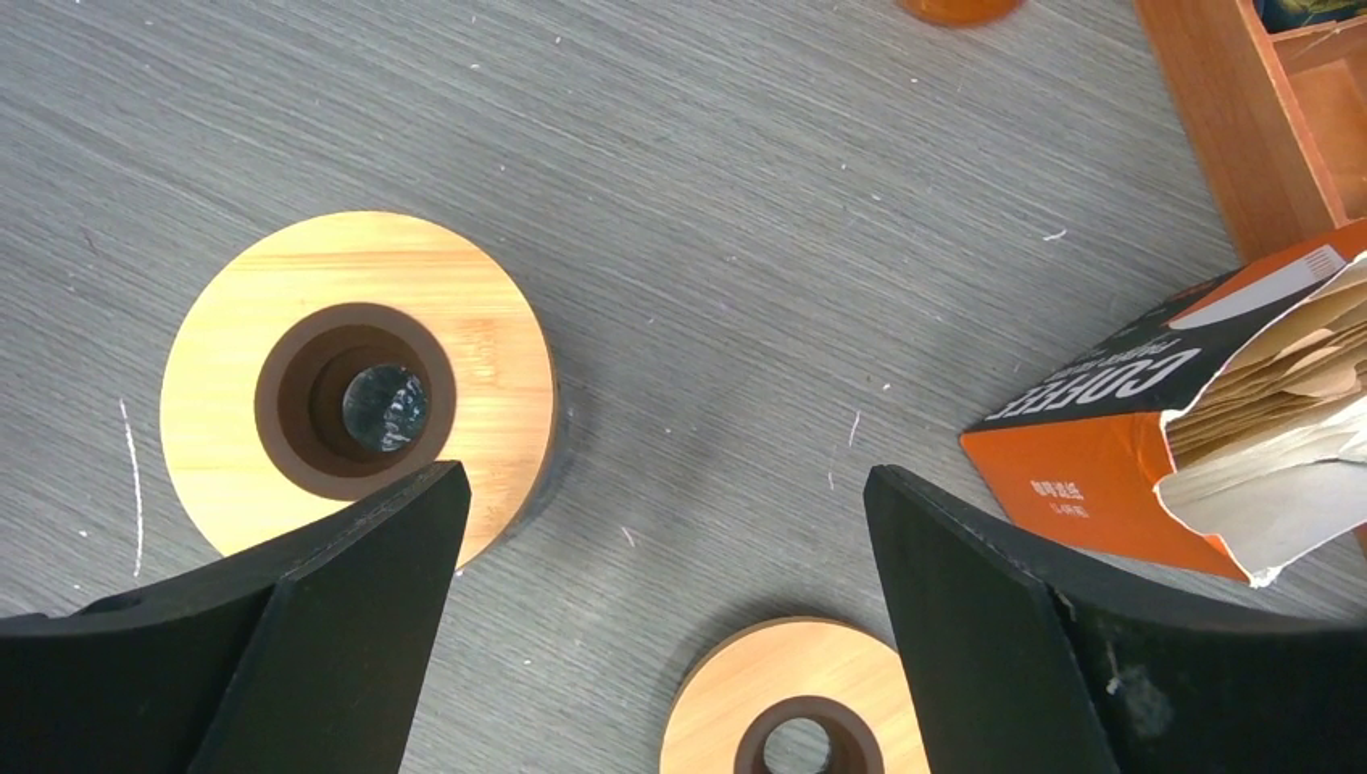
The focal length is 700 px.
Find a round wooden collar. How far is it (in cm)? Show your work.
Position in the image: (363, 291)
Edge pixels: (165, 377), (555, 393)
Size in the image = √((555 − 165)² + (393 − 377)²) = 390 px
Actual size ≈ 11.9 cm
Distance from the camera = focal length × actual size / size in the image = 700 × 11.9 / 390 = 21.4 cm
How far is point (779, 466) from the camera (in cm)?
31.9
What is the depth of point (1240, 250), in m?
0.332
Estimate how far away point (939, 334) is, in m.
0.327
